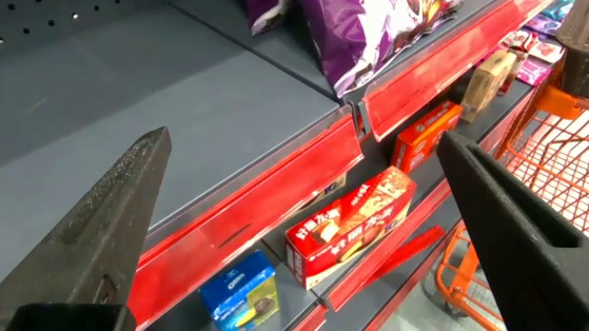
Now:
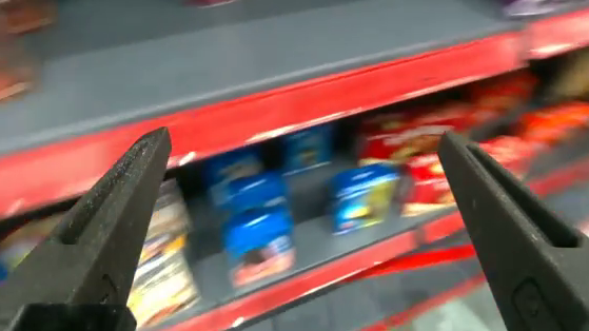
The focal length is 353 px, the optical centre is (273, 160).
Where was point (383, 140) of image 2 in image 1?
hidden
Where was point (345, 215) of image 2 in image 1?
[232, 326]
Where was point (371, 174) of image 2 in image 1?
[248, 274]
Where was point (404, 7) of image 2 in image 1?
[195, 106]
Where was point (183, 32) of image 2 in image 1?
out of view
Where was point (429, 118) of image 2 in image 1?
hidden
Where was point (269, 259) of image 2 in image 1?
out of view
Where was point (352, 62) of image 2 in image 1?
hidden
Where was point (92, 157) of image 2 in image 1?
out of view
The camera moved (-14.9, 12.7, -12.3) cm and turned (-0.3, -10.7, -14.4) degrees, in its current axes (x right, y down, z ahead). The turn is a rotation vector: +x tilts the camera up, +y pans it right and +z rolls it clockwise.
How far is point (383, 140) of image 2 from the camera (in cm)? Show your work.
In image 1: hidden, so can't triangulate
Depth ≈ 71.1 cm
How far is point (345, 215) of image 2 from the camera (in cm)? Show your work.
In image 1: (232, 326)
Lens distortion: small
Without the rotation = (232, 326) rotated by (0.3, 10.7, 14.4) degrees = (258, 314)
Disparity in y = 314 - 215 = 99 px
Pixels from centre = 314 - 160 = 154 px
Depth = (focal length · move down - pixels from centre · move ahead) / disparity = (353 · 12.7 - 154 · (-12.3)) / 99 = (4483.1 - (-1894.2)) / 99 = 6377.3 / 99 = 64.4 cm
